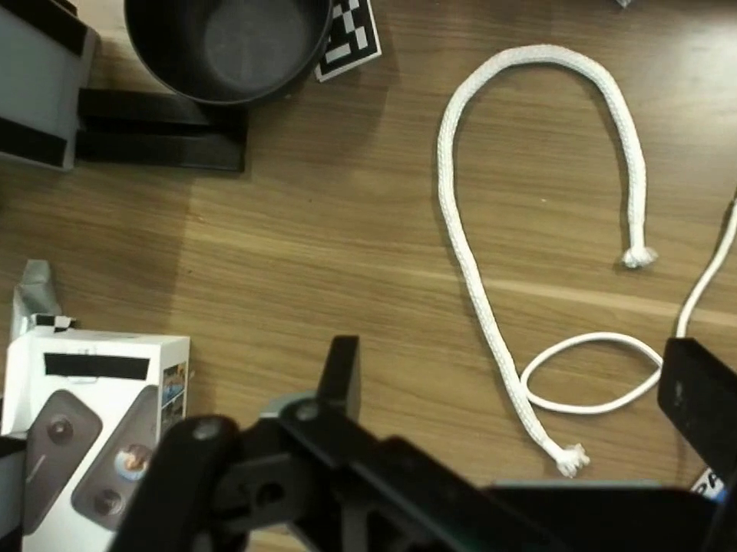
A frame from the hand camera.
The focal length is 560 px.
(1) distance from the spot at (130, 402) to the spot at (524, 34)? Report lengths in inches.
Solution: Approximately 18.7 in
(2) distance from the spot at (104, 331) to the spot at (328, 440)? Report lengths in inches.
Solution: Approximately 20.3 in
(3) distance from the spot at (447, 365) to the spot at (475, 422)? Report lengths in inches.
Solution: Approximately 2.3 in
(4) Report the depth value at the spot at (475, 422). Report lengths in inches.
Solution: Approximately 20.3 in
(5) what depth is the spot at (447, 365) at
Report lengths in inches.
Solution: Approximately 20.4 in
